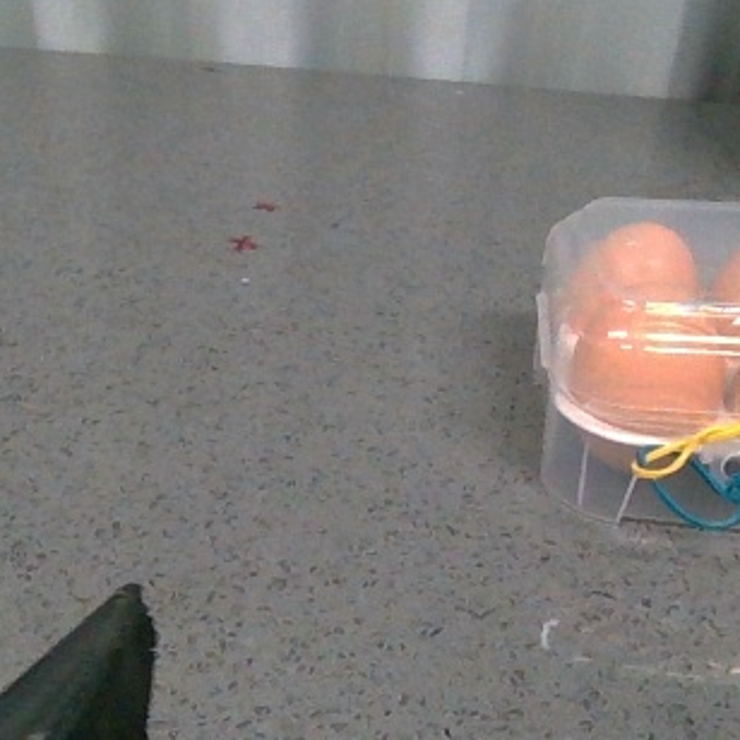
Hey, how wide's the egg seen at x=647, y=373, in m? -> Approx. 0.041m.
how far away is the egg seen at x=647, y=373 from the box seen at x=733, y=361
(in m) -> Approx. 0.026m.
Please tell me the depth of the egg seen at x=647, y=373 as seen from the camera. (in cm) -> Approx. 25.3cm.
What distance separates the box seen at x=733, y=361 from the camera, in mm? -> Approx. 258mm.
